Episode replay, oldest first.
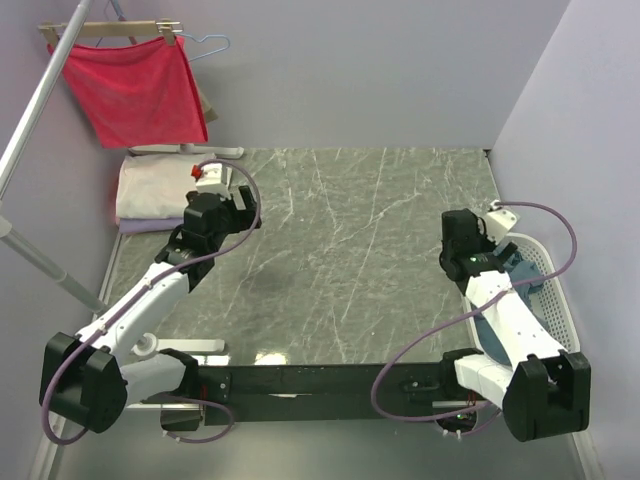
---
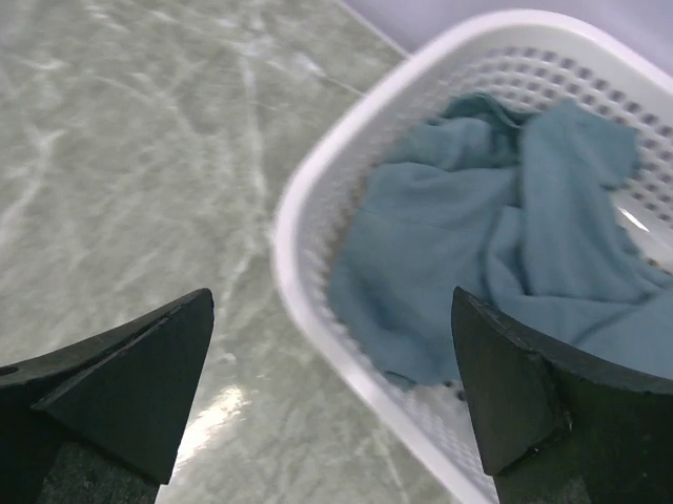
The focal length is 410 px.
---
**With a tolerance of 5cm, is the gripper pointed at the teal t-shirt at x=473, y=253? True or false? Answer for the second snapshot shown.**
false

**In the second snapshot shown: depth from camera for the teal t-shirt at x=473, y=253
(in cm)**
24.3

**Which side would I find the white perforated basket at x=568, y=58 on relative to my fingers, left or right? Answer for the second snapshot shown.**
right

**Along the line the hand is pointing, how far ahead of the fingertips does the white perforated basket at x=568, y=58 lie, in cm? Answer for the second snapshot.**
16.5

